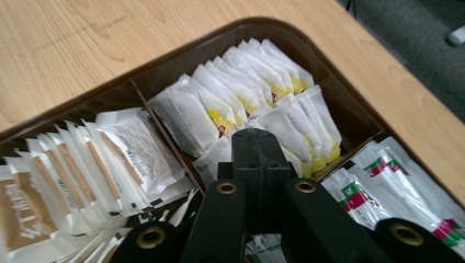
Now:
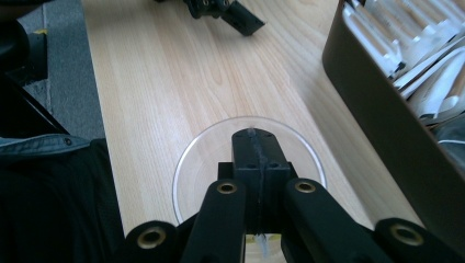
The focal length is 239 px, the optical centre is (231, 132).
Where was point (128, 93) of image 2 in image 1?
out of view
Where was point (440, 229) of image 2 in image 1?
out of view
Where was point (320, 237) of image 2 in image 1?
on the gripper
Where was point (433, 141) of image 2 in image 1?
out of view
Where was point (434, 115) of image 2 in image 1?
out of view
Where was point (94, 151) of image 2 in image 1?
out of view
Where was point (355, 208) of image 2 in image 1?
out of view
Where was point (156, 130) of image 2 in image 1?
out of view
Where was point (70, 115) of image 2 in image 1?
out of view
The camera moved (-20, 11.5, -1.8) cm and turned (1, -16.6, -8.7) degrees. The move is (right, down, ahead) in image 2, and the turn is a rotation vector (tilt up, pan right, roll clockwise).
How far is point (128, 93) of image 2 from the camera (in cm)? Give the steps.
Same point in image 1: out of view, so can't triangulate
Estimated depth ≈ 25.0 cm
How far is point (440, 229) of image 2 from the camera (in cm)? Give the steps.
Same point in image 1: out of view, so can't triangulate
Estimated depth ≈ 15.7 cm
